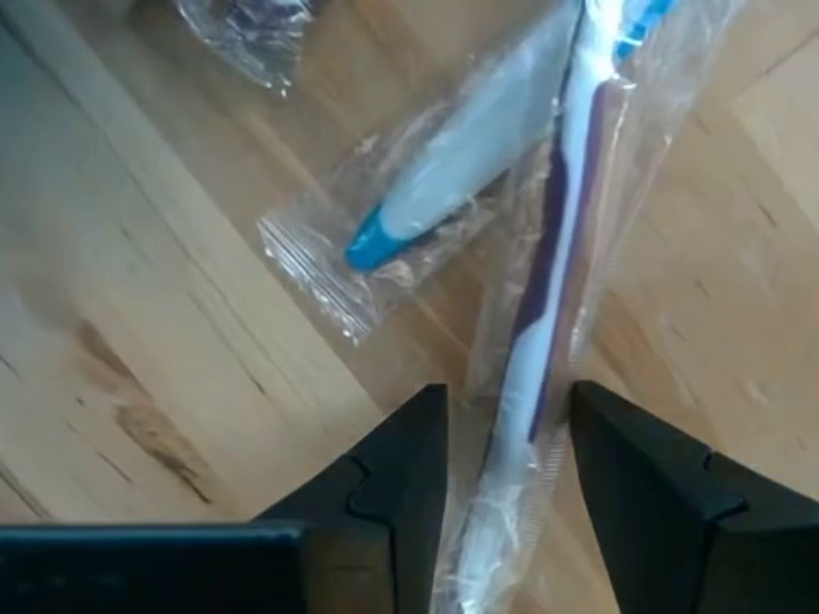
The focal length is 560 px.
Relative to my fingers, the wrapper seen at (253, 28) is on my left.
The wrapper seen at (253, 28) has a depth from the camera of 103 mm.
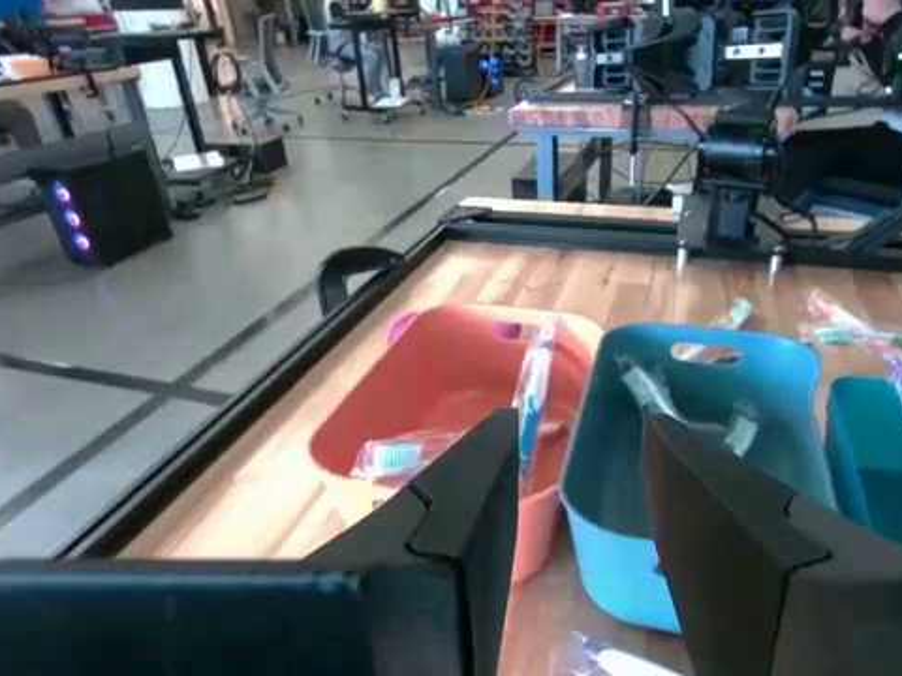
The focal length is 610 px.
Relative to my fingers, the orange bin seen at (440, 382) is on my left.
The teal bin seen at (771, 378) has a depth from the camera of 422 mm.
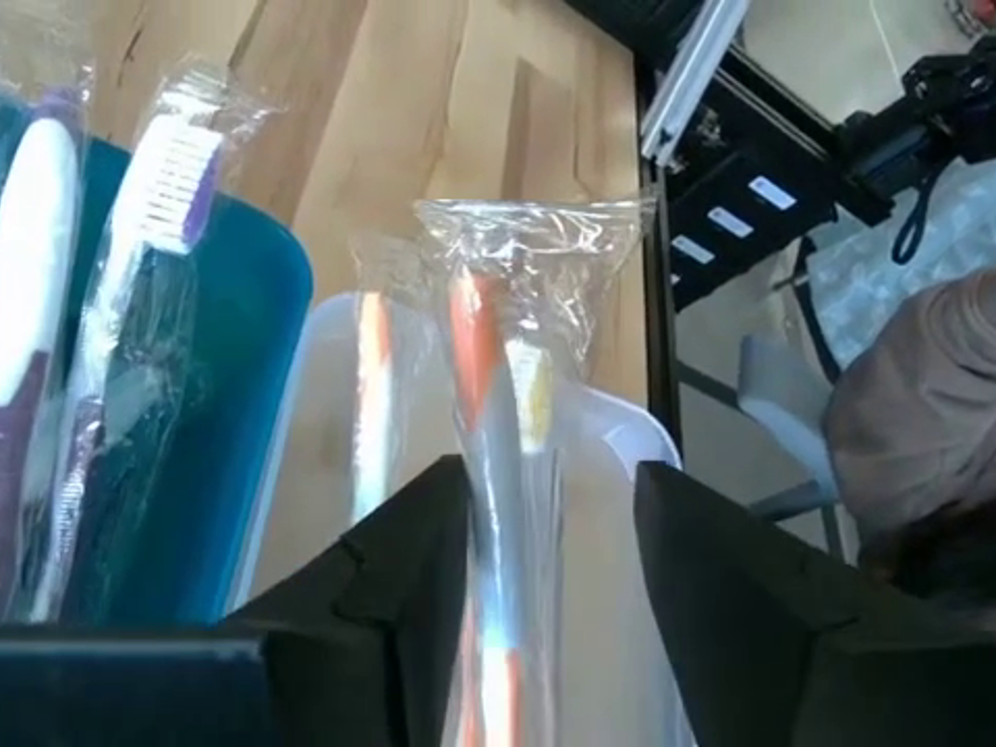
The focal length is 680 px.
Relative to my fingers, the teal bin seen at (189, 569) is on my left.
The toothbrush seen at (23, 281) has a depth from the camera of 136 mm.
